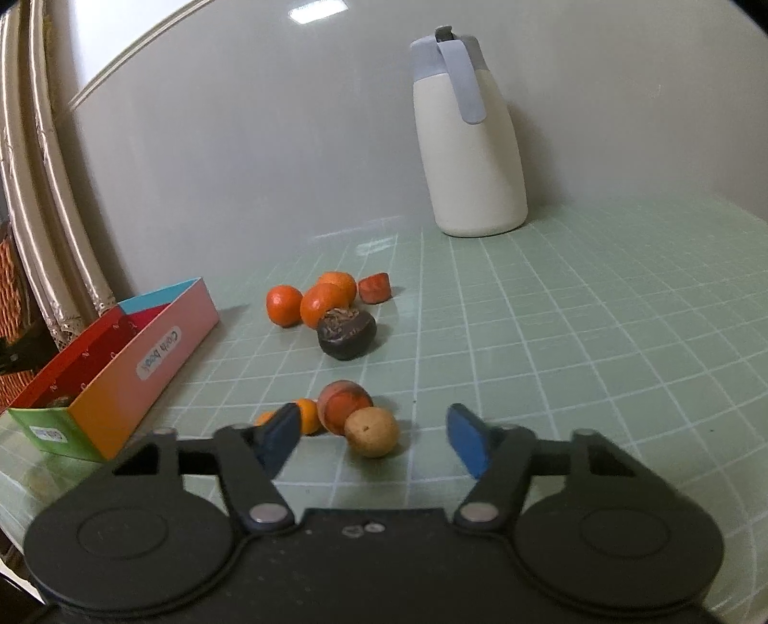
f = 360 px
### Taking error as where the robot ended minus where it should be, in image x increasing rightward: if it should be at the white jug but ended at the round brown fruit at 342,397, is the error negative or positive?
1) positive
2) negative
2) negative

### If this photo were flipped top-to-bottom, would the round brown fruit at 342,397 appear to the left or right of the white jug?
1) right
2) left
2) left

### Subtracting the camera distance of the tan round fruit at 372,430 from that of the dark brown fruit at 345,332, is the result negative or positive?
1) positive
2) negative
1) positive

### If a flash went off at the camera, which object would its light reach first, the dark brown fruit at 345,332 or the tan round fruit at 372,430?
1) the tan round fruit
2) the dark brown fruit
1) the tan round fruit

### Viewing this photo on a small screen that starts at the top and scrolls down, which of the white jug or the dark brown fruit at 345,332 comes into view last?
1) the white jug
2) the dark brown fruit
2) the dark brown fruit

